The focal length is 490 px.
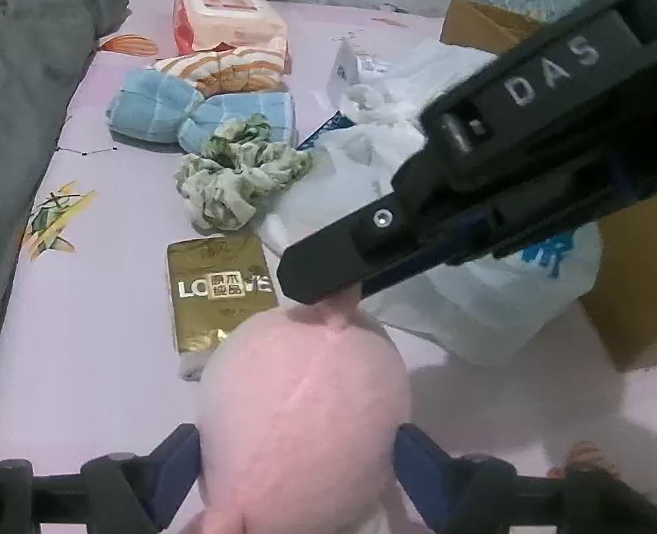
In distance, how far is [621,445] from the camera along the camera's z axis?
0.258 metres

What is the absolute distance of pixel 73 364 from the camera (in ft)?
0.733

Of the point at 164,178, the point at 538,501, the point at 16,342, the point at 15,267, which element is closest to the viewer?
the point at 538,501

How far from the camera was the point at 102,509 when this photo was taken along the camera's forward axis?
0.236 feet

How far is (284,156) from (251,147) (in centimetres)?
2.3

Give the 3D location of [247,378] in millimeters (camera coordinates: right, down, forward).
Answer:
(-24, 32, 141)

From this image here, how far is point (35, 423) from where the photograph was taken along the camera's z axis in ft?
0.650

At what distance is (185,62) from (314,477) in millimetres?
376

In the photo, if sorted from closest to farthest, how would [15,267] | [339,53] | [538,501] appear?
[538,501]
[15,267]
[339,53]

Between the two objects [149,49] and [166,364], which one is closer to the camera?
[166,364]

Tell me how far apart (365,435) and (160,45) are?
20.11 inches

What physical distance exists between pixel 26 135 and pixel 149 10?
0.355 metres

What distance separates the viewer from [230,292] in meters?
0.247

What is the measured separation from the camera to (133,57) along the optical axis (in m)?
0.462

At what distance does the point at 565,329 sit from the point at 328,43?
46.0 cm

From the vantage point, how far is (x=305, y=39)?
0.590 metres

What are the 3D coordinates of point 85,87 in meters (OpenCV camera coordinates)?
(-0.222, -0.173, 0.399)

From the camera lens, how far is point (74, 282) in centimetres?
25.3

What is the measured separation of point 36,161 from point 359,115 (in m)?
0.229

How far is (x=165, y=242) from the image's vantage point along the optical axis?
289 millimetres

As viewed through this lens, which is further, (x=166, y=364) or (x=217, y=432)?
(x=166, y=364)

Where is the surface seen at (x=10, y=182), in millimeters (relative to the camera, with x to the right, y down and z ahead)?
(-211, -62, 279)

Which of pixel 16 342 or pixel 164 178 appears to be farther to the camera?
pixel 164 178
